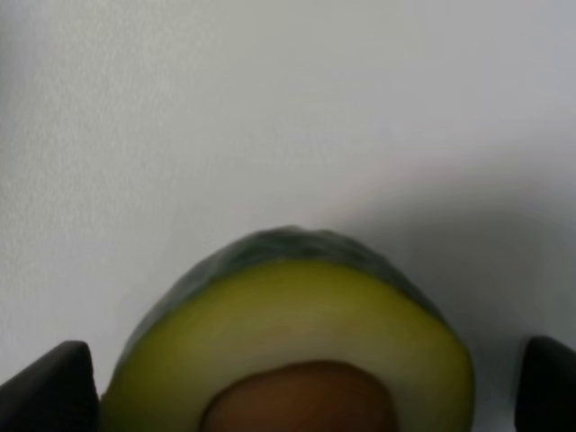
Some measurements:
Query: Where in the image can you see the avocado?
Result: (x=288, y=315)
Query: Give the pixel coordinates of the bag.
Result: I'd need a view that shows the bag, and this one doesn't.
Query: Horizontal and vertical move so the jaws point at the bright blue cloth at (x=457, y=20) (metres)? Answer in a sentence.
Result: The camera can't see the bright blue cloth from here.
